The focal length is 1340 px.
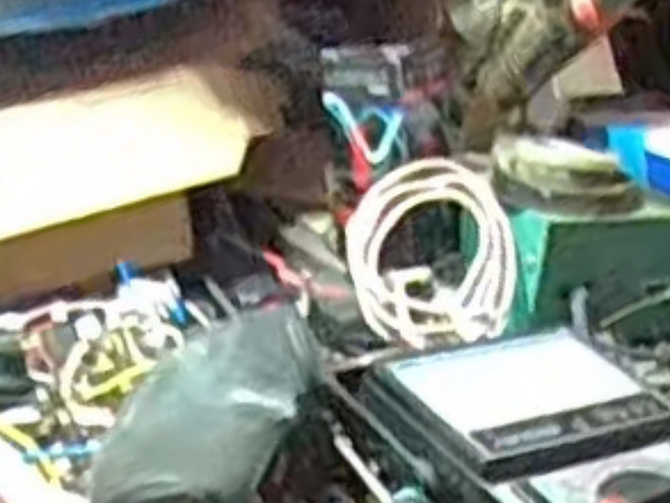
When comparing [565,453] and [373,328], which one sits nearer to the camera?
[565,453]

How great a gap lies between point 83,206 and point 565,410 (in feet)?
0.882

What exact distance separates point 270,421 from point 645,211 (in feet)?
0.902

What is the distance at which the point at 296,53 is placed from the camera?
76.5cm

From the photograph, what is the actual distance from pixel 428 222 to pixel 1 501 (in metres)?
0.305

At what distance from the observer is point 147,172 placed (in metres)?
0.685

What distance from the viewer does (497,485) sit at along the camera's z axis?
1.628 feet

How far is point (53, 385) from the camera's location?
599mm

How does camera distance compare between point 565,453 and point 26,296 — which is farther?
point 26,296

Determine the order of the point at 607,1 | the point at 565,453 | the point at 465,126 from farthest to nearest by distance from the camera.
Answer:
1. the point at 465,126
2. the point at 607,1
3. the point at 565,453

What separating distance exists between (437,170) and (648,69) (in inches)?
15.90

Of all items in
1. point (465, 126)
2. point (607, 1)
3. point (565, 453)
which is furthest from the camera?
point (465, 126)

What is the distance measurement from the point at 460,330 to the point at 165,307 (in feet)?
0.487

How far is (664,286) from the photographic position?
690 millimetres

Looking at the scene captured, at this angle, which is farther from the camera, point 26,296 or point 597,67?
point 597,67

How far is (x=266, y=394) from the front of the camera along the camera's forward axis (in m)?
0.535

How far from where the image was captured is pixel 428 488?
52.2 centimetres

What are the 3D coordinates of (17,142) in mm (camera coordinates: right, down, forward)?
(-152, -52, 662)

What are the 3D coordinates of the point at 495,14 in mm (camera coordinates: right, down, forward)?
(94, -138, 789)

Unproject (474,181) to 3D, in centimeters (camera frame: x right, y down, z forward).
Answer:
(7.2, -3.6, 69.1)

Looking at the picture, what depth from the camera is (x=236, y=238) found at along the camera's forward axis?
2.461 ft

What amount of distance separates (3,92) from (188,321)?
0.163 meters

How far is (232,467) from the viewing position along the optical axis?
50.3cm
